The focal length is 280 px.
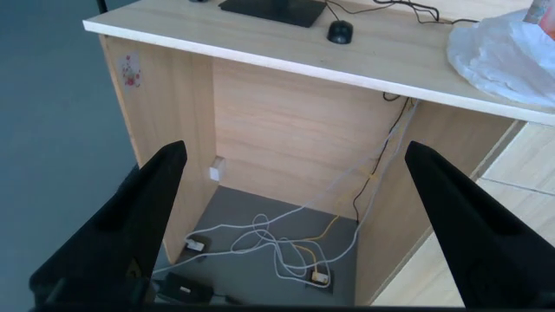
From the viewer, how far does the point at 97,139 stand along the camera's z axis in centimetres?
165.0

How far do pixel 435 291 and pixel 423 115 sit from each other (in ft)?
1.708

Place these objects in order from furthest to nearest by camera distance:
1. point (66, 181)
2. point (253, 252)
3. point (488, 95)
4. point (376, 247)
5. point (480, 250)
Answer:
1. point (66, 181)
2. point (253, 252)
3. point (376, 247)
4. point (488, 95)
5. point (480, 250)

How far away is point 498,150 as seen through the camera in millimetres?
514

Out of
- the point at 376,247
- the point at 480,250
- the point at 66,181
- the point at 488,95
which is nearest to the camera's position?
the point at 480,250

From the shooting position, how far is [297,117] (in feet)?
3.573

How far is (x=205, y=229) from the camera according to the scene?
1.301 m

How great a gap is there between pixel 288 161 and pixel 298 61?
0.800m

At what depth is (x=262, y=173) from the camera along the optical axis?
1333 mm

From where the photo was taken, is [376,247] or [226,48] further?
[376,247]

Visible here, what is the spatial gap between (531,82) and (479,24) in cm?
19.2

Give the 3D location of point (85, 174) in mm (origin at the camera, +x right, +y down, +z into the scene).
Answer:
(-1039, 59, 1518)

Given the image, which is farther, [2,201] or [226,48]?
[2,201]

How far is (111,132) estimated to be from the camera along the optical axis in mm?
1670

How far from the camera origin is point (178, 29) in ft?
1.694

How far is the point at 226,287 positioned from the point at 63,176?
1100mm

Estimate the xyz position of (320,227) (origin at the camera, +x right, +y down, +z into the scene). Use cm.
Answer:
(19.4, 30.0, 134.0)

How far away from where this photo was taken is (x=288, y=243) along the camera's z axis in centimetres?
127.9

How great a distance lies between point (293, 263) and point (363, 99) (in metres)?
0.730

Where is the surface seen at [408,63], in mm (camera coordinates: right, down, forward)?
(239, -184, 522)

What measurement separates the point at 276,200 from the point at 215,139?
0.433 m

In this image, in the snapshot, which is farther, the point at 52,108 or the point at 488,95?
the point at 52,108

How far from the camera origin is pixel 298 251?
1.258 metres
